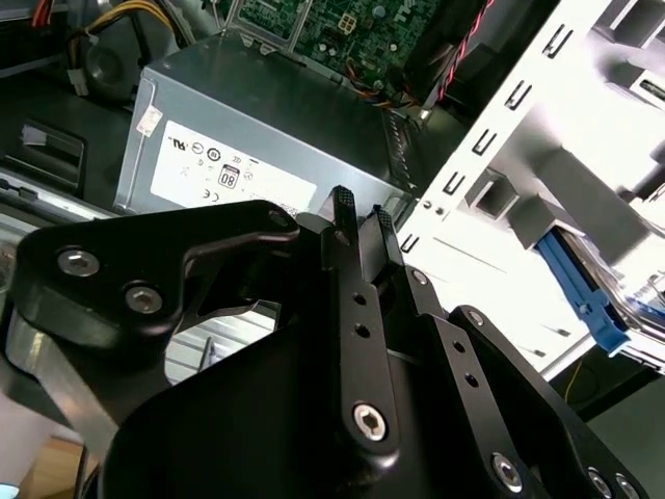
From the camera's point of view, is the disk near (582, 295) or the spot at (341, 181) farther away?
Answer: the disk near (582, 295)
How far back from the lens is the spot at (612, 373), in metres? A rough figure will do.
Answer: 1.65 metres
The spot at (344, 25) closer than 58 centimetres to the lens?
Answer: yes
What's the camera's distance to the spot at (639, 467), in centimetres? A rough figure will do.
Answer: 154 centimetres
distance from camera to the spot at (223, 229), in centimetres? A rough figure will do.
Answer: 10 centimetres
